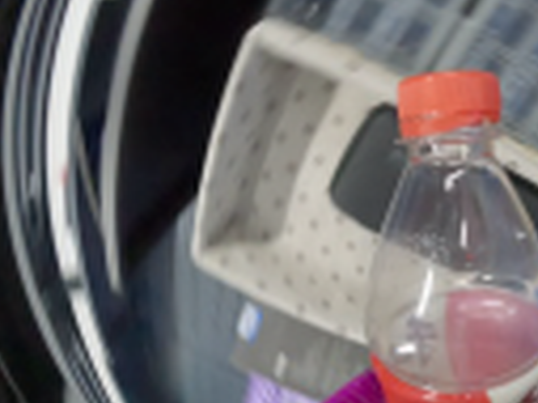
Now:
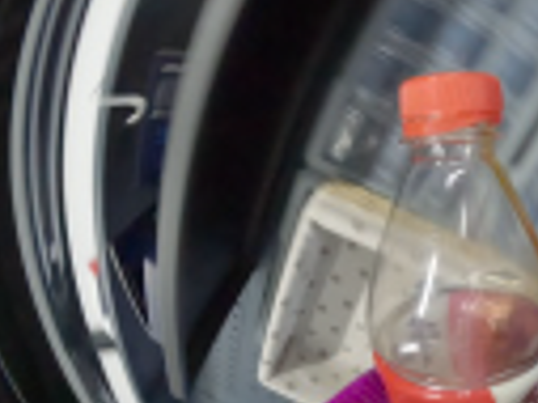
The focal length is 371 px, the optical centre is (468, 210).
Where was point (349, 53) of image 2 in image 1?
out of view
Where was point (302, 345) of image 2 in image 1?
[245, 225]
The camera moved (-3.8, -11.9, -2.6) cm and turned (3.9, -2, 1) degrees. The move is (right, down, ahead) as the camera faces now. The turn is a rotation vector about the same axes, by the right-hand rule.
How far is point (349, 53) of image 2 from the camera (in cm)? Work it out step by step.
In image 1: out of view, so can't triangulate
Depth ≈ 30.3 cm
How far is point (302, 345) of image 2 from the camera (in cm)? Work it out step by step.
In image 1: (245, 225)
Lens distortion: too large to triangulate
Depth ≈ 40.3 cm
